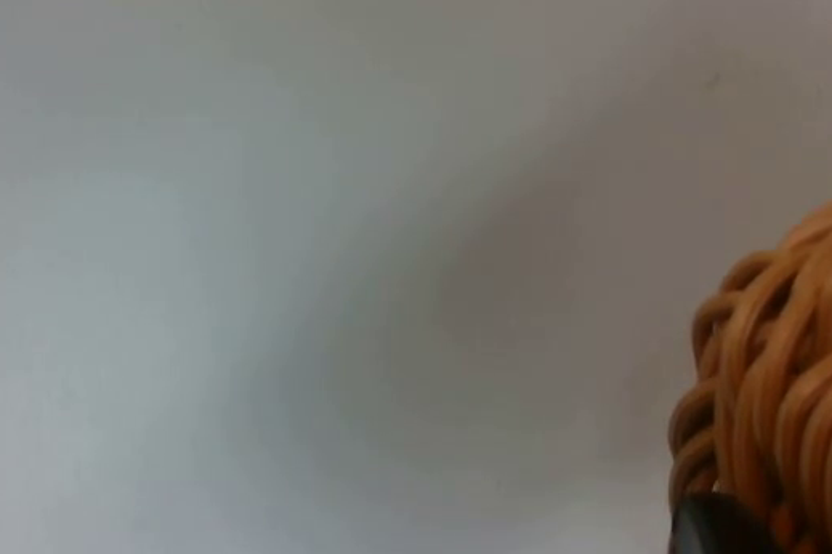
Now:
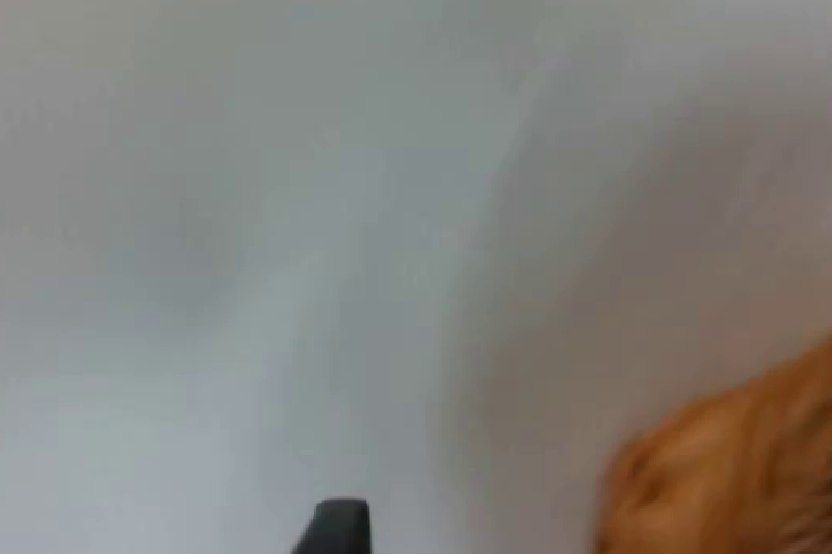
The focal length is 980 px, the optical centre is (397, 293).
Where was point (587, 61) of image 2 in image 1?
[751, 100]
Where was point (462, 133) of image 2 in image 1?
[653, 128]
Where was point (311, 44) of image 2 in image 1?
[583, 29]
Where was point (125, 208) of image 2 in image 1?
[417, 117]
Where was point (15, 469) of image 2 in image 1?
[270, 298]
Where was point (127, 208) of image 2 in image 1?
[418, 117]
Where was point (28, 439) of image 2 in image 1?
[287, 276]
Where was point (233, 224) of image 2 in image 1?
[481, 151]
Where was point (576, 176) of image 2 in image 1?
[713, 185]
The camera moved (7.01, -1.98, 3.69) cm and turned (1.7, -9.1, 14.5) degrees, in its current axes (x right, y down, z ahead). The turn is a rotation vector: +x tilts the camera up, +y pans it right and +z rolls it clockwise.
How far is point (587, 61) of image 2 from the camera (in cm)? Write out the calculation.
Match in image 1: (751, 100)
Lens distortion: small
Corrected for the turn = (751, 100) rotated by (-1.7, 9.1, -14.5) degrees = (872, 10)
Parallax in x = 872 - 587 = 285 px
Pixels from centre = 872 - 397 = 475 px
Depth = (focal length * move right - pixels from centre * move ahead) / parallax = (980 * 7.01 - 475 * 3.69) / 285 = (6869.8 - 1752.75) / 285 = 5117.05 / 285 = 18.0 cm
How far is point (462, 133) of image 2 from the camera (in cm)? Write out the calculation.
Match in image 1: (653, 128)
Lens distortion: small
Corrected for the turn = (653, 128) rotated by (-1.7, 9.1, -14.5) degrees = (775, 68)
Parallax in x = 775 - 462 = 313 px
Pixels from centre = 775 - 397 = 378 px
Depth = (focal length * move right - pixels from centre * move ahead) / parallax = (980 * 7.01 - 378 * 3.69) / 313 = (6869.8 - 1394.82) / 313 = 5474.98 / 313 = 17.5 cm
